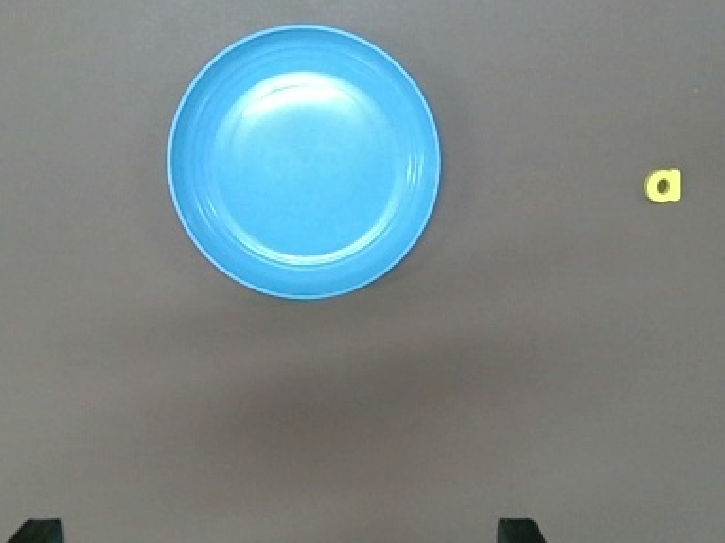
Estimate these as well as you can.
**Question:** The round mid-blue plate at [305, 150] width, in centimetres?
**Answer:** I'd estimate 19.6 cm.

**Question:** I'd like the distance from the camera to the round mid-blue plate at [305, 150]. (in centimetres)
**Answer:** 54.7 cm from the camera.

